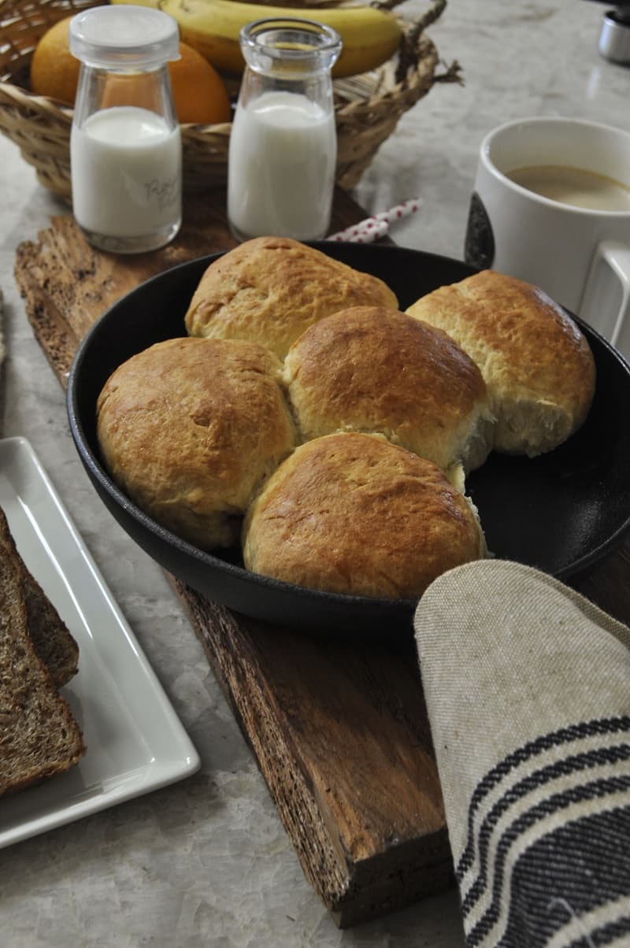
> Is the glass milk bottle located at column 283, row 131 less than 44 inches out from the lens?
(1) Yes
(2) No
1
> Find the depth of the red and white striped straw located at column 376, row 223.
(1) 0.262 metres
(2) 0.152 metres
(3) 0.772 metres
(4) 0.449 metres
3
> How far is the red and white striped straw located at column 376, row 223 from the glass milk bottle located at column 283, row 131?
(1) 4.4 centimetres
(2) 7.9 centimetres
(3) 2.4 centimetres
2
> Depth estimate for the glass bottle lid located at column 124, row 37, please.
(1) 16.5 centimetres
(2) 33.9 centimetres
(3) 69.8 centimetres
3
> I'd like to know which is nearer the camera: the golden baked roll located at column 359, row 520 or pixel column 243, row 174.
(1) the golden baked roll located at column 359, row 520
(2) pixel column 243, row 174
1
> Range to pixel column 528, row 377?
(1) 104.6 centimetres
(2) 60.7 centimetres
2
